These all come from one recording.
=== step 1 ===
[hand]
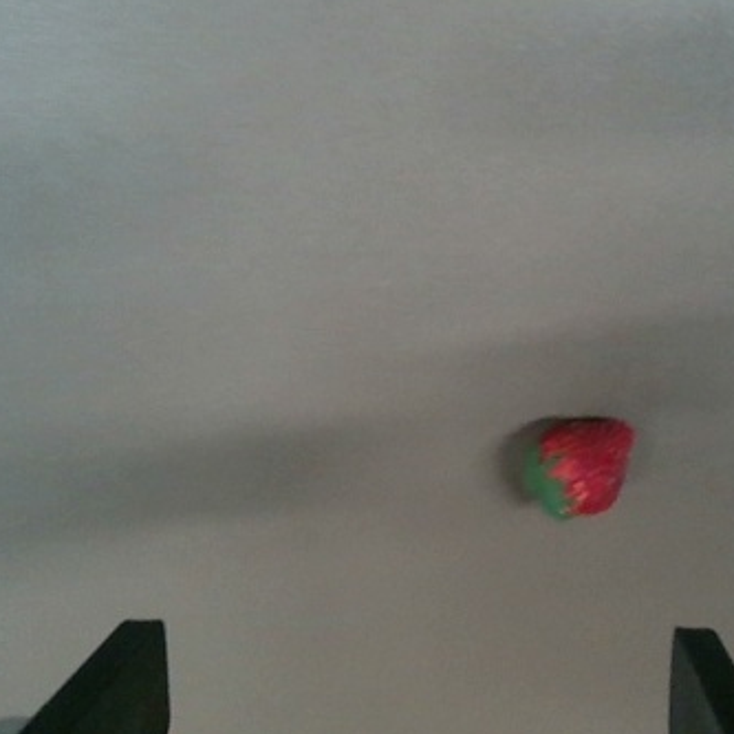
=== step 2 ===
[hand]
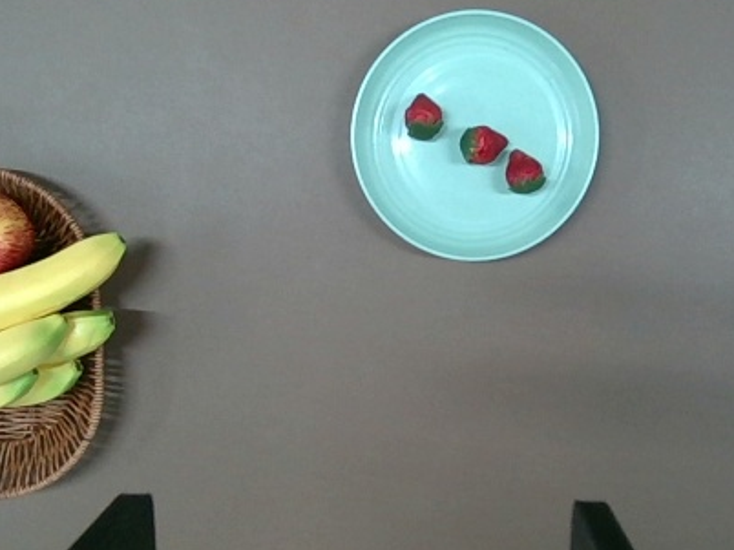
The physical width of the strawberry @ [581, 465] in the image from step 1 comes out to 1.2 in.
